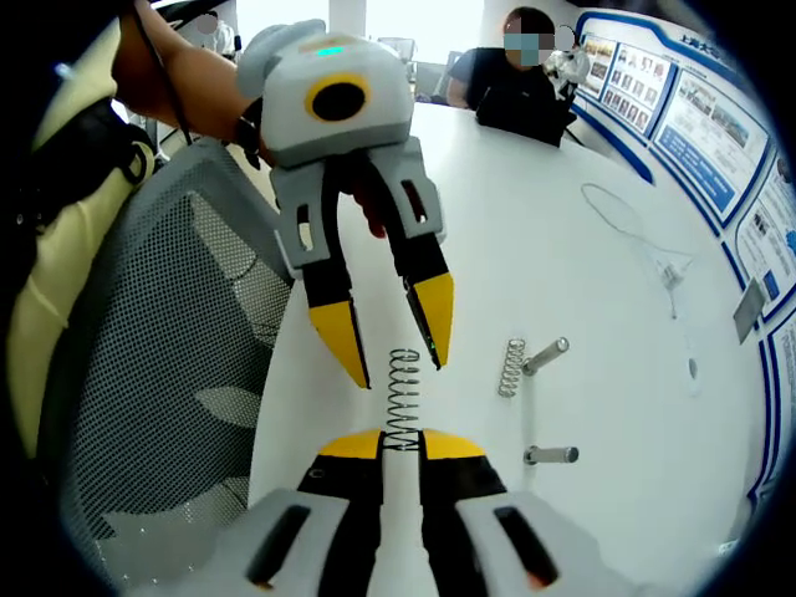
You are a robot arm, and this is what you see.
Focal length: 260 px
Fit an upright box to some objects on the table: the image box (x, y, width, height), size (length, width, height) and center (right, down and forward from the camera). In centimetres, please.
metal bolt: [524, 445, 56, 20]; [1.6, 1.1, 5.8]; [11.0, 11.5, 14.4] cm
metal bolt: [522, 337, 48, 39]; [1.2, 1.2, 5.8]; [11.6, 4.8, 18.5] cm

